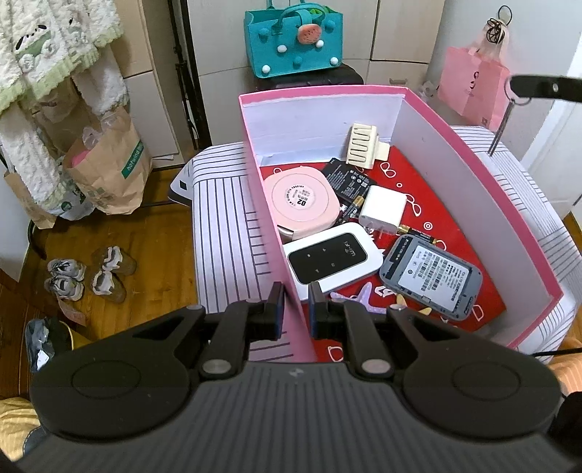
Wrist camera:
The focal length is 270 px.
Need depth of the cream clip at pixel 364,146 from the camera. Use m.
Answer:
0.304 m
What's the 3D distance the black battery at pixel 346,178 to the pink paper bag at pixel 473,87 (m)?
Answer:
0.897 m
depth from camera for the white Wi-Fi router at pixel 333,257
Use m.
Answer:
0.248 m
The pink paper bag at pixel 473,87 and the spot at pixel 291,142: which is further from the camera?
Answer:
The pink paper bag at pixel 473,87
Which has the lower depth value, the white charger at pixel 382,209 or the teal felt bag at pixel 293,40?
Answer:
The white charger
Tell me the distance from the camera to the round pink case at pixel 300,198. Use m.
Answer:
0.267 m
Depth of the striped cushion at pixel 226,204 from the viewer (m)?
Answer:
0.305 m
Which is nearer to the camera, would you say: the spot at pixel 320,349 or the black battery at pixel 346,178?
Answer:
The spot at pixel 320,349
